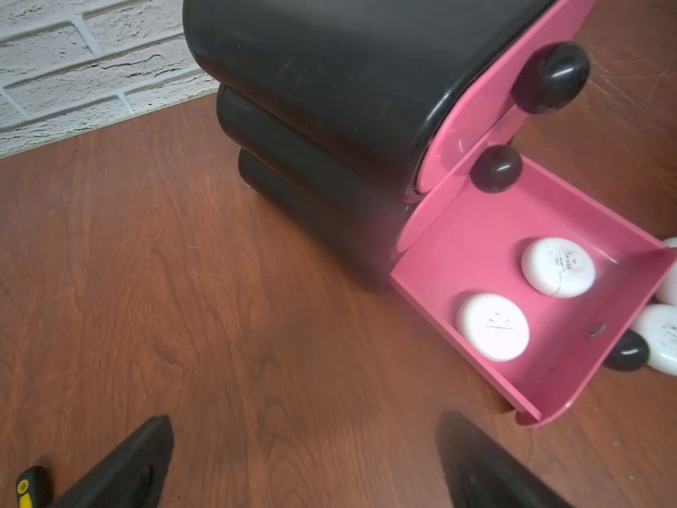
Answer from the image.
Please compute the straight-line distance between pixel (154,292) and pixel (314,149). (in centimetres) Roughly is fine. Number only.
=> 22
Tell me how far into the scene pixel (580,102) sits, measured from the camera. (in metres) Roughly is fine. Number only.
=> 0.38
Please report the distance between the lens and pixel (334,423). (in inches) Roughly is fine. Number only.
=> 9
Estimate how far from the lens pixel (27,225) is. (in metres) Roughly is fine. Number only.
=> 0.32
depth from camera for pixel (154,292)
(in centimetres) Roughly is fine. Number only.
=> 28
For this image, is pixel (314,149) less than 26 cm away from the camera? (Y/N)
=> Y
